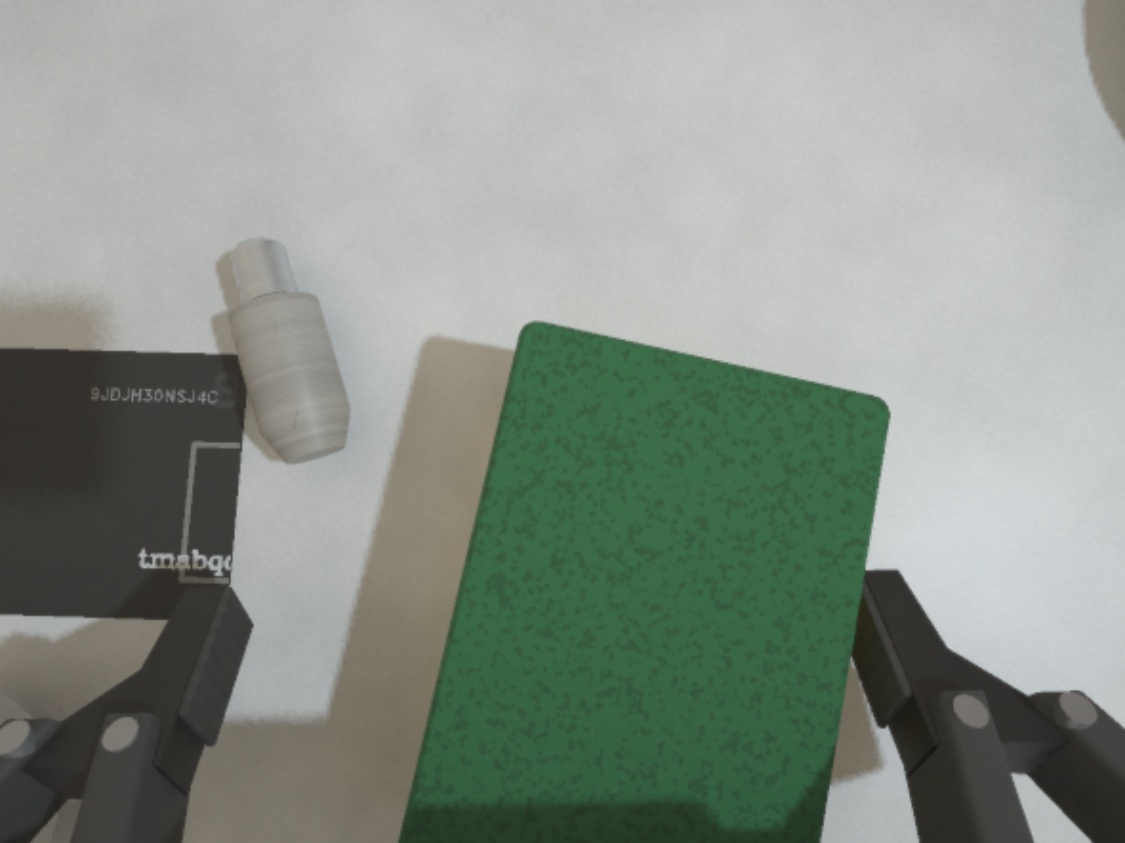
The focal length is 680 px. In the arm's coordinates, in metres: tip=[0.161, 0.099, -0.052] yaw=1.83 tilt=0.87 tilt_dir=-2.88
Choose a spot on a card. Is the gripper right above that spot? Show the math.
Card: pixel (82, 479)
Spot straight below the gripper: (544, 582)
Offset right in the image: about -0.093 m
Offset up in the image: about 0.024 m
Image right, in the arm's axes = (cos(yaw), sin(yaw)) = (cos(1.83), sin(1.83)) = (-0.256, 0.967)
Image up, in the arm's axes = (-sin(yaw), cos(yaw)) = (-0.967, -0.256)
Move = offset right * image right + offset up * image up = -0.093 * (-0.256, 0.967) + 0.024 * (-0.967, -0.256) = (0.001, -0.096) m
Goal = tip + move = (0.161, 0.099) + (0.001, -0.096) = (0.162, 0.003) m
Length of the move = sqrt(0.001^2 + (-0.096)^2) = 0.096 m
Lined up (within 0.02 m)? 0.096 >= 0.02, so no
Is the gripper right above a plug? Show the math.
Plug: pixel (286, 357)
Spot straight below the gripper: (544, 582)
Offset right in the image: about -0.046 m
Offset up in the image: about 0.044 m
Image right, in the arm's axes = (cos(yaw), sin(yaw)) = (cos(1.83), sin(1.83)) = (-0.256, 0.967)
Image up, in the arm's axes = (-sin(yaw), cos(yaw)) = (-0.967, -0.256)
Move = offset right * image right + offset up * image up = -0.046 * (-0.256, 0.967) + 0.044 * (-0.967, -0.256) = (-0.031, -0.056) m
Goal = tip + move = (0.161, 0.099) + (-0.031, -0.056) = (0.130, 0.043) m
Length of the move = sqrt((-0.031)^2 + (-0.056)^2) = 0.064 m
Lined up (within 0.02 m)? 0.064 >= 0.02, so no
